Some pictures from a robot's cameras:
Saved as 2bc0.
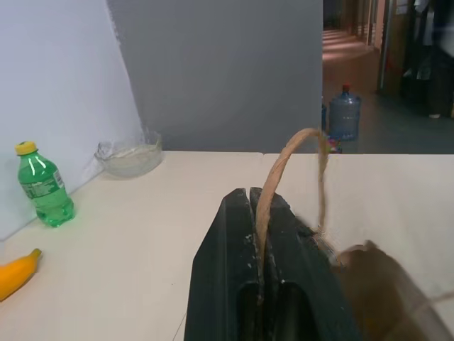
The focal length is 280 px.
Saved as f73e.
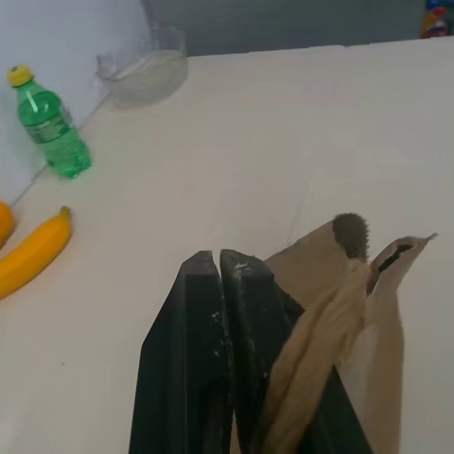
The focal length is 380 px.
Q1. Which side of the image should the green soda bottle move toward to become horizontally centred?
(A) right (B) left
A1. A

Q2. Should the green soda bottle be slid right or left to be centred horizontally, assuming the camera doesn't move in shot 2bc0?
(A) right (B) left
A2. A

